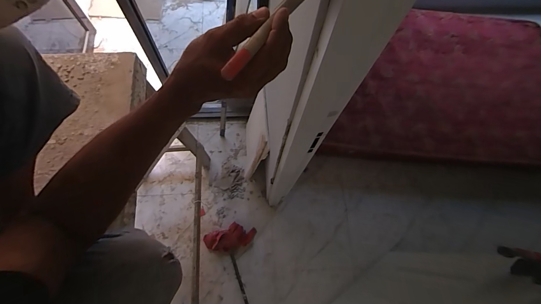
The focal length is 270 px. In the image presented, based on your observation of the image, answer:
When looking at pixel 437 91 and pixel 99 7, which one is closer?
pixel 437 91

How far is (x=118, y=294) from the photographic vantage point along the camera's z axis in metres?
0.315

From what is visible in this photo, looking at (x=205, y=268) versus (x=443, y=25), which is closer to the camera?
(x=205, y=268)

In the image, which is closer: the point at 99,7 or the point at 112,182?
the point at 112,182

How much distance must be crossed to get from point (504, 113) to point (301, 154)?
1836mm

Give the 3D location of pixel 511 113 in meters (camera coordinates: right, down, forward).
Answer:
(1.649, -0.263, 1.848)

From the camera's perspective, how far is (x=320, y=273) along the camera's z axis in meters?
1.518

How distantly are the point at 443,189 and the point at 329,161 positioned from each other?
94.7 cm

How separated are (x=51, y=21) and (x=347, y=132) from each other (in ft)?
7.569

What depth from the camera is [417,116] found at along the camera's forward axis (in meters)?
1.714

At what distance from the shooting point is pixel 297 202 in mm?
1768

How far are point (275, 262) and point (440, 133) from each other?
1314 mm

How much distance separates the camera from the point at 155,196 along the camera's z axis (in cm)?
170.7

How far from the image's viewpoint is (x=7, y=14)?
0.833 feet

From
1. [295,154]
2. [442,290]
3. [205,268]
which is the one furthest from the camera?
[205,268]

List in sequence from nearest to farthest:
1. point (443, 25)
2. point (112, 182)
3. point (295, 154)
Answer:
1. point (112, 182)
2. point (295, 154)
3. point (443, 25)

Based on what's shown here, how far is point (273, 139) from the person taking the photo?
1.274m

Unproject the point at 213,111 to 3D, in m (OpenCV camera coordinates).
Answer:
(-0.392, -0.279, 1.854)

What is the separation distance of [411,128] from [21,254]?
1826 millimetres

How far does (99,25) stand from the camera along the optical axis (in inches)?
80.95

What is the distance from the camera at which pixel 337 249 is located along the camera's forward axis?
1.572 m

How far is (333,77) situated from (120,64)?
0.642 meters

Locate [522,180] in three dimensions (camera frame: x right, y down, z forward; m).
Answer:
(1.675, 0.192, 1.790)
